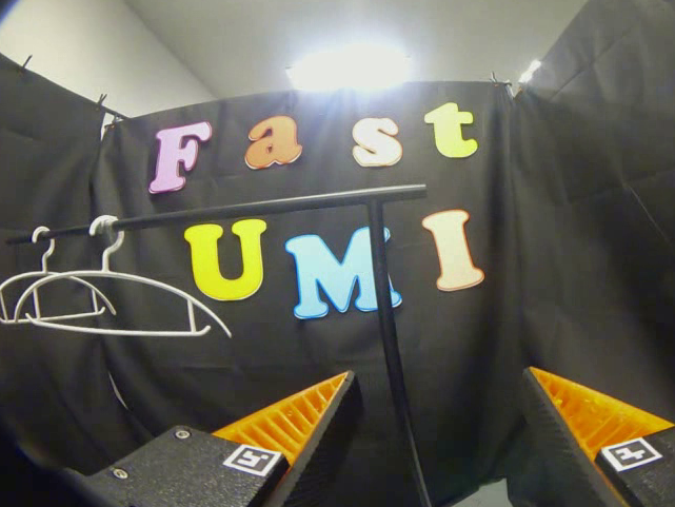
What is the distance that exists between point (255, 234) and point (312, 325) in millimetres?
419

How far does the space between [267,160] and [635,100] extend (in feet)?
4.103

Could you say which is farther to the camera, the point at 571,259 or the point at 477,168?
the point at 477,168

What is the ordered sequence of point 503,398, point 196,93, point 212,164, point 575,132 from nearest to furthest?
point 575,132 → point 503,398 → point 212,164 → point 196,93

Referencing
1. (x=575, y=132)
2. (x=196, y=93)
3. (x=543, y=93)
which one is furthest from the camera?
(x=196, y=93)

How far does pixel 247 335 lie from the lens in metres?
1.149

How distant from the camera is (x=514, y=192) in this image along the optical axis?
1067 millimetres

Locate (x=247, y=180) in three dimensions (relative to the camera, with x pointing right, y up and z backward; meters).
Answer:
(-0.370, 0.312, -1.295)

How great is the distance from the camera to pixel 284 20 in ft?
7.569

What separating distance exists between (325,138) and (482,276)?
0.852 meters

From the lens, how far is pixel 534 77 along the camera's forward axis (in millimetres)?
908

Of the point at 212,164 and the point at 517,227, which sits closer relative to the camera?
the point at 517,227

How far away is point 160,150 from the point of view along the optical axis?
4.432 feet

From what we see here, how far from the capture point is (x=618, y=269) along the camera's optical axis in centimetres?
56.9

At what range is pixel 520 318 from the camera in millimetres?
1002

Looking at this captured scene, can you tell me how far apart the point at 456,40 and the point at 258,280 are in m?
3.029

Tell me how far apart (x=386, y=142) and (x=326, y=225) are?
435mm

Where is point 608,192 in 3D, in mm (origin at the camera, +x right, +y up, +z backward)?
(625, 155, -591)

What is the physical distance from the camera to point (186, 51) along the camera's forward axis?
2.583 metres

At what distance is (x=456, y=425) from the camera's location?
105.6cm

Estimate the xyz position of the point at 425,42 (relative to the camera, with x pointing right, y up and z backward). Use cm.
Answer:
(70.6, 229.7, -258.5)

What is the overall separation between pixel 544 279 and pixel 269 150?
1166mm
